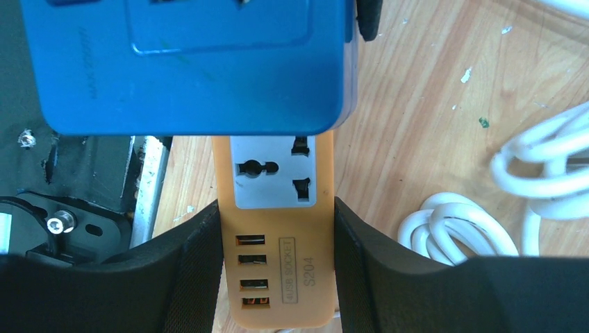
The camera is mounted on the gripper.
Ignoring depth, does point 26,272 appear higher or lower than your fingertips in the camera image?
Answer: Point 26,272 is lower in the camera image.
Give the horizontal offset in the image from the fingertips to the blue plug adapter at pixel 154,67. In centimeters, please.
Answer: Roughly 1.7 centimeters left.
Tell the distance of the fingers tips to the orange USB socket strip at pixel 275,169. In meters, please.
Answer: My estimate: 0.032 meters.
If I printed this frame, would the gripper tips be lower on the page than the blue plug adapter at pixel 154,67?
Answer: Yes.
